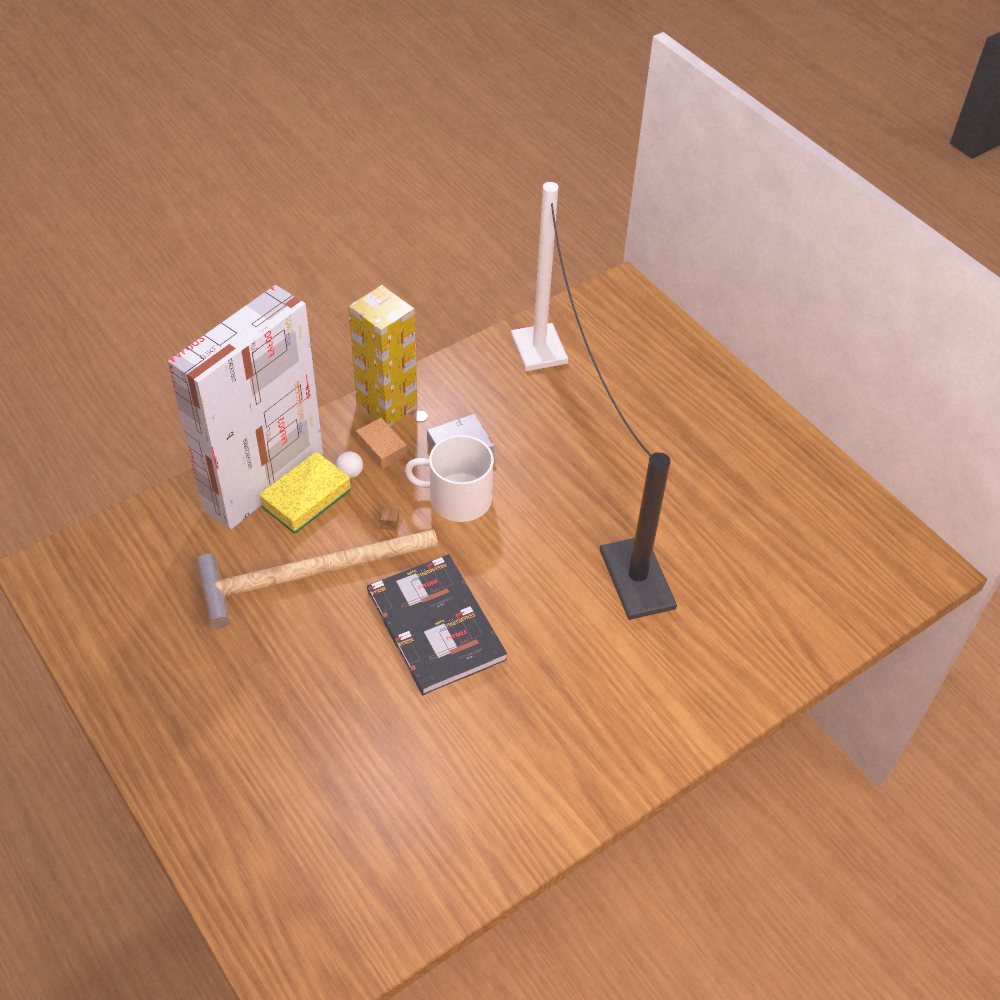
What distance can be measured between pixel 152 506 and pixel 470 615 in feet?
1.66

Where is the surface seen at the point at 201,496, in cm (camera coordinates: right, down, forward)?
(-42.8, -0.5, 188.0)

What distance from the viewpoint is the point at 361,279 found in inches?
125.16

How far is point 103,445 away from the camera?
9.271ft

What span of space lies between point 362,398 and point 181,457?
922mm

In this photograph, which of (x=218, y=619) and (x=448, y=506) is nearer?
(x=218, y=619)

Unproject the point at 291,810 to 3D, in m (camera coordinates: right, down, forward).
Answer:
(-0.258, 0.384, 1.622)

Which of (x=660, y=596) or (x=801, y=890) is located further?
(x=801, y=890)

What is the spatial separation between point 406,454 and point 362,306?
23.7 cm

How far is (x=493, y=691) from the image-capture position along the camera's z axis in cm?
173.5

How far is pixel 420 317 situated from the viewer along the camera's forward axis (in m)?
3.10

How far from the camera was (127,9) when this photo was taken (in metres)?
3.89

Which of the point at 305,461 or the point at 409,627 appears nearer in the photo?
the point at 409,627

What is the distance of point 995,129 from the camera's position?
350.9 centimetres

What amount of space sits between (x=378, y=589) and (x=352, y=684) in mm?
145

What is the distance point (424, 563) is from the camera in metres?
1.84

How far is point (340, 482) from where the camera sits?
1.91 metres

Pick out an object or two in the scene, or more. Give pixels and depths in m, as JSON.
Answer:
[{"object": "box", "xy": [384, 355], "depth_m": 1.899}, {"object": "block", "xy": [389, 518], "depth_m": 1.881}]
